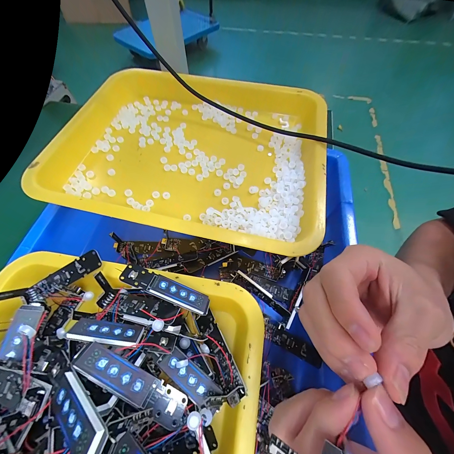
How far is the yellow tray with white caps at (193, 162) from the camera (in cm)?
28.6
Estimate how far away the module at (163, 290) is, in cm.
17.8
